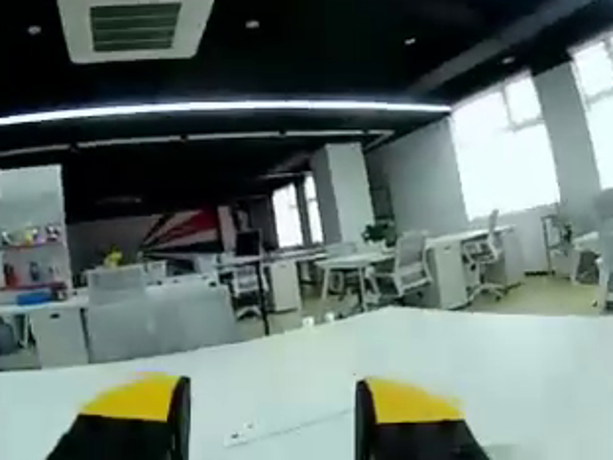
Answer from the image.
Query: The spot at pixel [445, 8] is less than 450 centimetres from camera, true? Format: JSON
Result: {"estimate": true}
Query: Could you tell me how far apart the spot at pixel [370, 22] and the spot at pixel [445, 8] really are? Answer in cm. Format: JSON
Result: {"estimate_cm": 68.3}
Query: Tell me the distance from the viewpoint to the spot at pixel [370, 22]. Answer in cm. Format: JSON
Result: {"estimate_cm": 311.5}
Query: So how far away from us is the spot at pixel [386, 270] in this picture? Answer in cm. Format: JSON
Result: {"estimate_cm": 431.7}
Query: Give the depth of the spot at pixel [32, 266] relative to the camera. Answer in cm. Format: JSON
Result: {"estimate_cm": 329.0}
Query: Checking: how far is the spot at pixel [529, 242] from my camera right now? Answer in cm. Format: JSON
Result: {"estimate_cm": 492.7}
